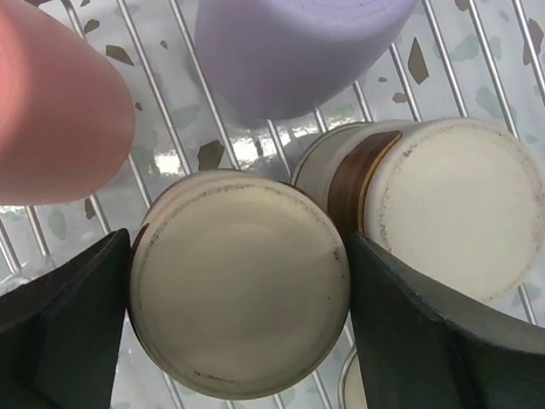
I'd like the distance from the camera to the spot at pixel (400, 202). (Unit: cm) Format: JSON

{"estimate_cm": 14.9}

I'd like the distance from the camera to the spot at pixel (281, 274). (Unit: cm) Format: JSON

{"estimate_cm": 12.9}

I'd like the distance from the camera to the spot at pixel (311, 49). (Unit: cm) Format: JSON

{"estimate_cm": 12.7}

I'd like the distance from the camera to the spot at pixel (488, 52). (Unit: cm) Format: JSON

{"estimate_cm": 27.7}

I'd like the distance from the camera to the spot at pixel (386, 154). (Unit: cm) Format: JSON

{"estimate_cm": 15.0}

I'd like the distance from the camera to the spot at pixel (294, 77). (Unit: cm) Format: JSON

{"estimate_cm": 15.0}

